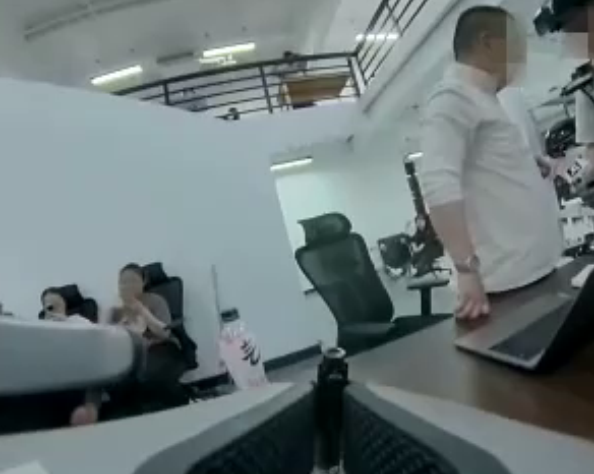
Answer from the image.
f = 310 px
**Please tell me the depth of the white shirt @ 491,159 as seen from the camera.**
2.6 ft.

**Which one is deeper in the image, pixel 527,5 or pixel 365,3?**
Pixel 365,3.

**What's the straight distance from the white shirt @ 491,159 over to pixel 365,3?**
17.2 ft.

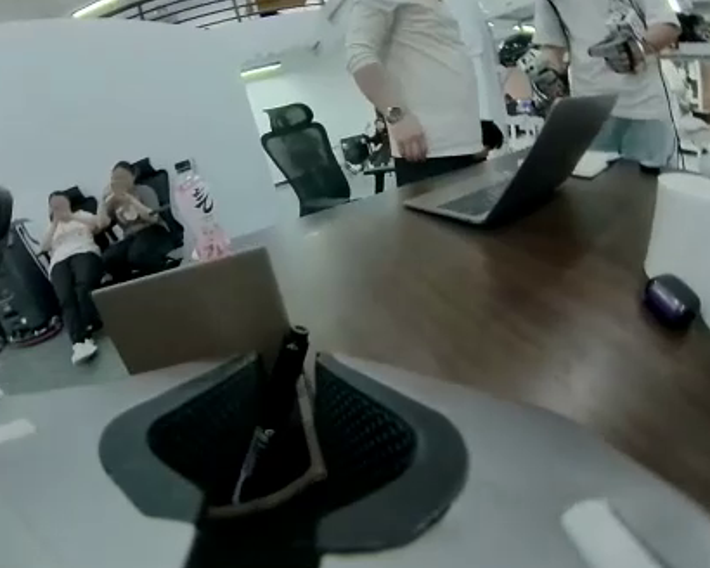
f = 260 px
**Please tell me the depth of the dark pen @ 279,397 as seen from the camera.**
0.4 ft.

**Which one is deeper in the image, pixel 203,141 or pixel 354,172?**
Pixel 354,172.

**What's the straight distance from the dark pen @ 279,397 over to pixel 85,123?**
9.2 ft.

